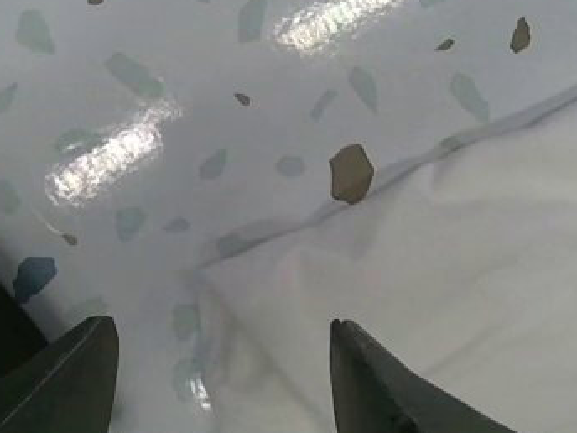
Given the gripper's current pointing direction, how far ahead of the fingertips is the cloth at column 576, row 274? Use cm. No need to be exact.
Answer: Looks like 5 cm.
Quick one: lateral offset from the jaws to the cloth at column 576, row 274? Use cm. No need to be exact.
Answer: I'd say 11 cm right.
